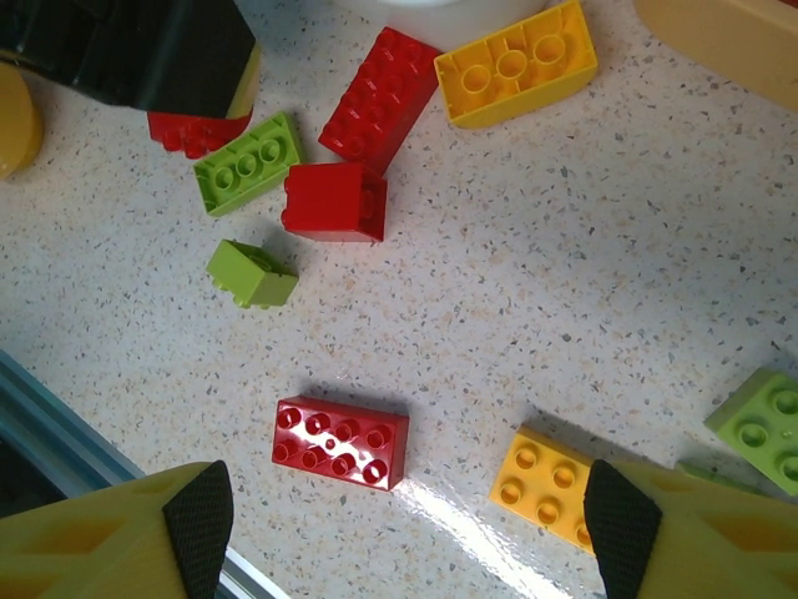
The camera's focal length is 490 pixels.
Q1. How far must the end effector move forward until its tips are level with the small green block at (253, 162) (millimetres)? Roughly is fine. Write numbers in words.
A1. two hundred four millimetres

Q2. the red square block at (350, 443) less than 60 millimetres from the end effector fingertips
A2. no

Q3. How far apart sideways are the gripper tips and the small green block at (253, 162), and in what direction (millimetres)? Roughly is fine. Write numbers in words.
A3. eighty-three millimetres left

